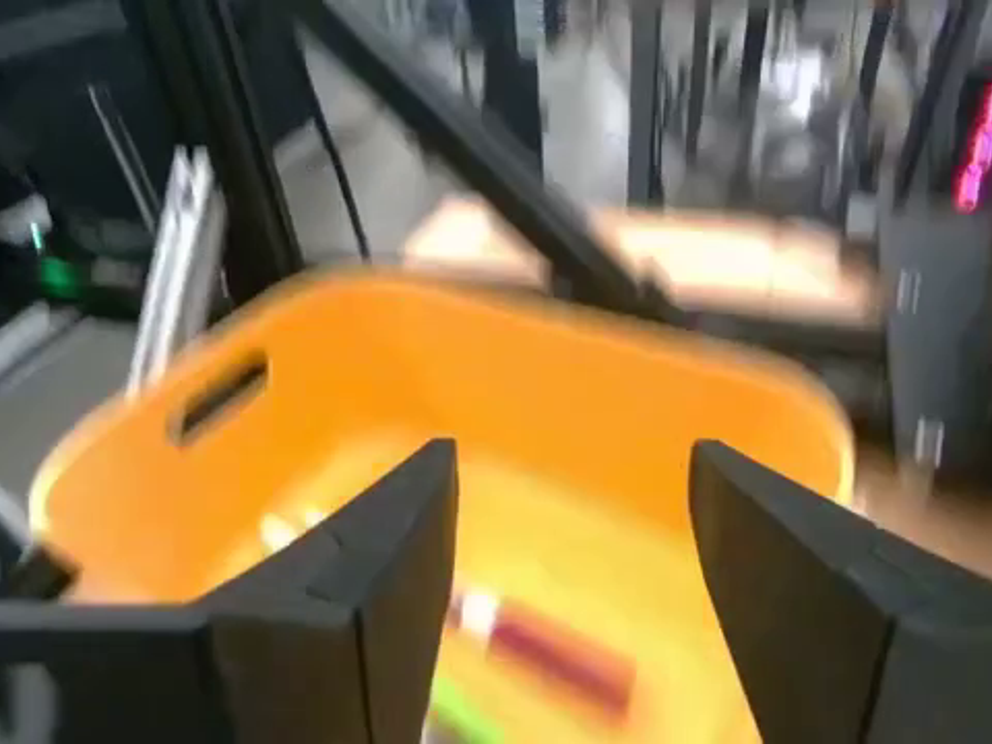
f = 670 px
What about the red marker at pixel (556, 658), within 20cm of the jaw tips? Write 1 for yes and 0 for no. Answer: 1
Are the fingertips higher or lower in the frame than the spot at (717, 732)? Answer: higher
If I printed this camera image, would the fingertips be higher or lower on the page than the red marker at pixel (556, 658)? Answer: higher
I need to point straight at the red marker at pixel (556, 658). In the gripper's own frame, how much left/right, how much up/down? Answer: right 0.6cm and down 10.3cm
